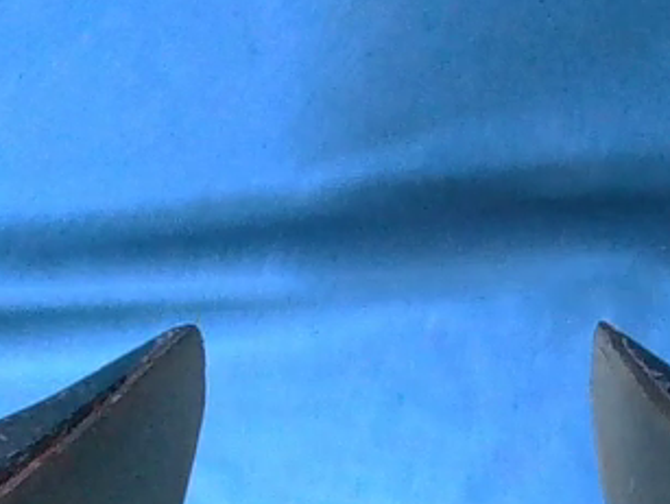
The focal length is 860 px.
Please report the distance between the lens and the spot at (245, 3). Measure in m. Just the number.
0.160
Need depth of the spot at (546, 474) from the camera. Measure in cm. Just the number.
21.1
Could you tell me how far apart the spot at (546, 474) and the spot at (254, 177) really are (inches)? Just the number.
4.1
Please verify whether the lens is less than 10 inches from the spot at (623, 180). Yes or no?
Yes.
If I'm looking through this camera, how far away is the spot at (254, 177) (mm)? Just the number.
185
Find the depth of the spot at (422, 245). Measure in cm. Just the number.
18.1
